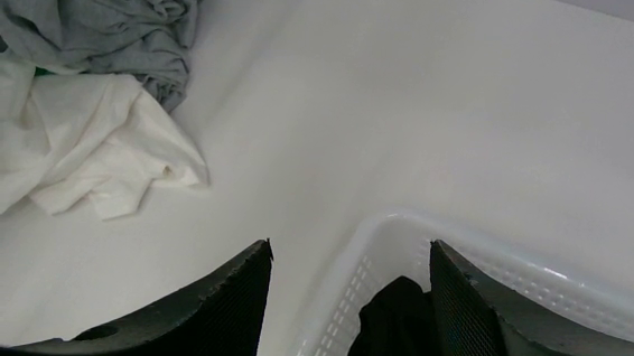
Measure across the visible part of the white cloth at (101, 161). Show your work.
Physical span ≈ 16.8 cm
Opposite edges: (98, 215), (106, 75)
Span in the image = √((106 - 98)² + (215 - 75)²) = 140 px
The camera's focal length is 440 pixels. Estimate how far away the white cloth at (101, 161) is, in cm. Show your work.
Distance = focal length × physical span / span in the image = 440 × 16.8 / 140 = 52.8 cm
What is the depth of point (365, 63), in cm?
57.1
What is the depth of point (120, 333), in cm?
7.3
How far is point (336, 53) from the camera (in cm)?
58.0
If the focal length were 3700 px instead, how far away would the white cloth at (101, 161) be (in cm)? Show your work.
Distance = focal length × physical span / span in the image = 3700 × 16.8 / 140 = 444.0 cm
